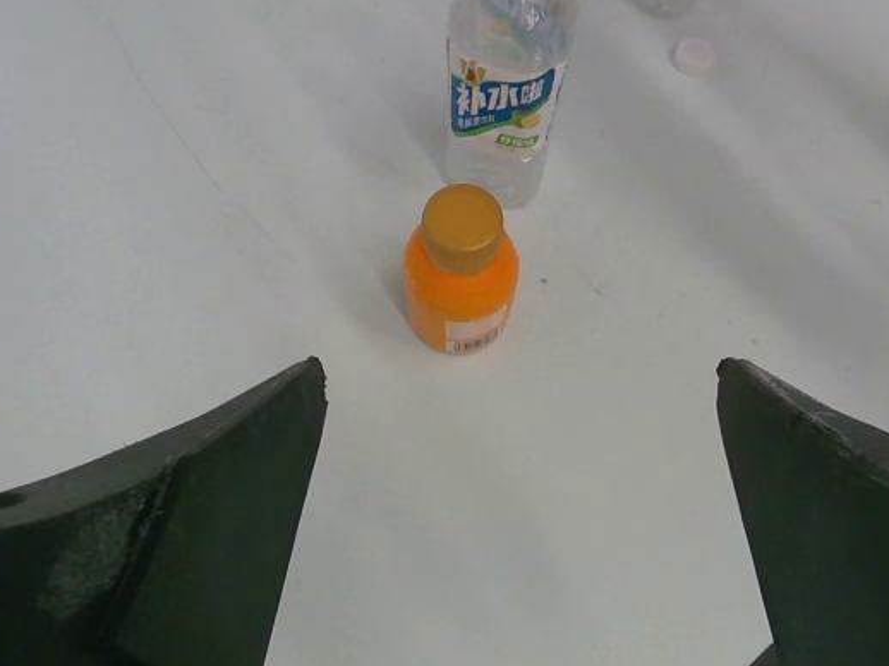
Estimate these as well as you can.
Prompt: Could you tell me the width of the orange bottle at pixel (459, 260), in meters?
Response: Just about 0.059m.

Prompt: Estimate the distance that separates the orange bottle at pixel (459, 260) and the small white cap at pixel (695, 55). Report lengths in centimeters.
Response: The distance is about 32.9cm.

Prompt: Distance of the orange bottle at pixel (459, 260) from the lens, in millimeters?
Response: Roughly 329mm.

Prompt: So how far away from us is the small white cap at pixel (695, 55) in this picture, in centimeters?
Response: 54.6cm or so.

